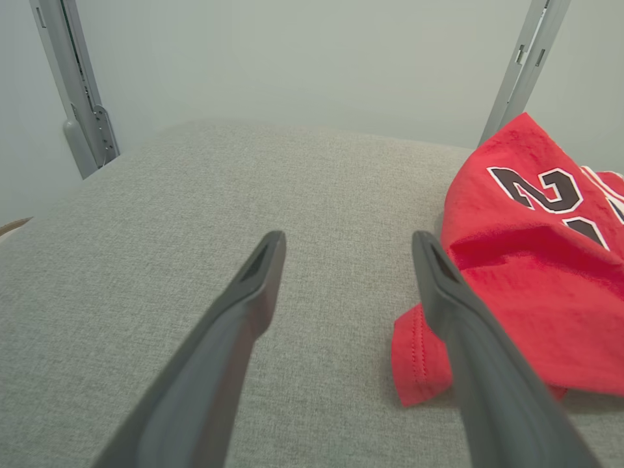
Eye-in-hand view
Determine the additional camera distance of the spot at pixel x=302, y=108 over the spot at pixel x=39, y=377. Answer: 0.582 m.
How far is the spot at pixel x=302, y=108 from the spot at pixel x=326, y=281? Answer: 0.632 m.
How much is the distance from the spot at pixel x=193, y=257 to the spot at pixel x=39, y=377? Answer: 0.110 m.
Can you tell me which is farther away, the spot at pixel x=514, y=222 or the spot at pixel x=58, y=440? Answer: The spot at pixel x=514, y=222.
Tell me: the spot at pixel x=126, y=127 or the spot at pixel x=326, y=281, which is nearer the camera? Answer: The spot at pixel x=326, y=281.
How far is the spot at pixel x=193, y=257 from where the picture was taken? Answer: 0.249 m.
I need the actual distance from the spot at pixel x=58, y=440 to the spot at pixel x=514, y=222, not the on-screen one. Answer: 0.296 m.
